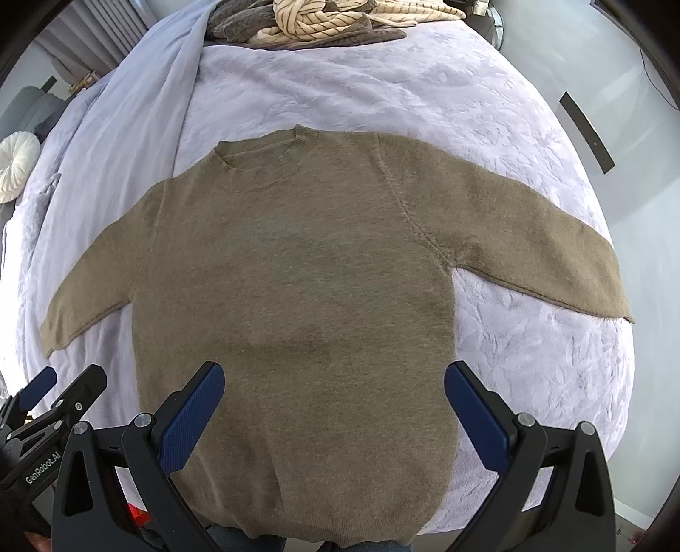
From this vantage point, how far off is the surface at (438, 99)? 0.285 meters.
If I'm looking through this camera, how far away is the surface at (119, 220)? 0.301 meters.
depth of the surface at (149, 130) 0.337 meters.
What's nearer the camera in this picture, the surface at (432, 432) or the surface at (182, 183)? The surface at (432, 432).
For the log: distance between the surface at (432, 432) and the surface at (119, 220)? 0.515 meters.
